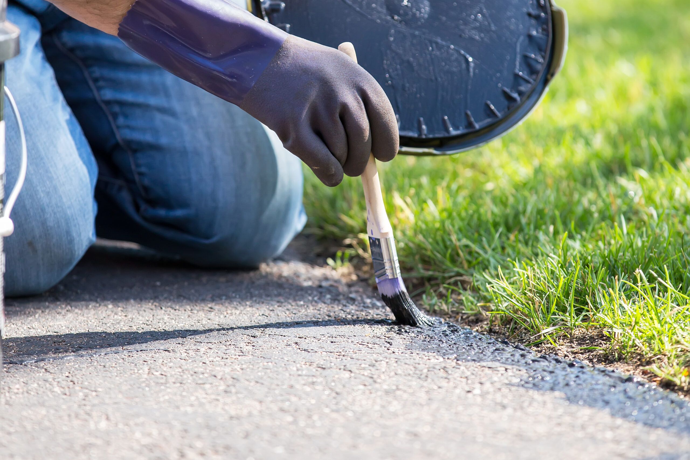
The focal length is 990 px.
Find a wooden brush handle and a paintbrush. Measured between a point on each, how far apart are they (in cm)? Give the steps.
Wooden brush handle: pixel (371, 183), depth ≈ 82.3 cm
Paintbrush: pixel (386, 244), depth ≈ 82.8 cm
Offset in the image plane ≈ 5.2 cm
Depth offset = 82.8 - 82.3 = 0.5 cm
Distance = sqrt(offset in the image plane^2 + depth offset^2) = sqrt(5.2^2 + 0.5^2) = 5.2 cm
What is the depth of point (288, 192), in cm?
108.5
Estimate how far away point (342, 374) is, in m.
0.744
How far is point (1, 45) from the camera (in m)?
0.649
